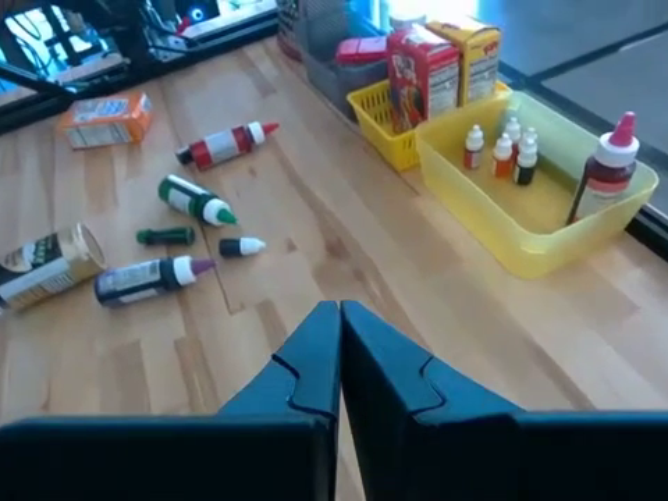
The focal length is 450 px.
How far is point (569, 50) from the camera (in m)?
2.121
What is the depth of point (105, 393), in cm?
39.4
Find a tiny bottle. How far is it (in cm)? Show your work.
Pixel: (503, 153)
Opposite edges: (503, 135), (503, 177)
Apparent size = 177 - 135 = 42 px
True size ≈ 4.3 cm
Distance = focal length · true size / apparent size = 450 · 4.3 / 42 = 46.1 cm
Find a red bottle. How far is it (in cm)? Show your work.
Pixel: (610, 166)
Opposite edges: (586, 162), (629, 180)
Apparent size = √((629 - 586)² + (180 - 162)²) = 47 px
True size ≈ 3.5 cm
Distance = focal length · true size / apparent size = 450 · 3.5 / 47 = 33.5 cm
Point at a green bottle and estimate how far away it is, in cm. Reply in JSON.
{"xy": [187, 196], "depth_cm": 50.8}
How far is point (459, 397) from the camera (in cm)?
6.2
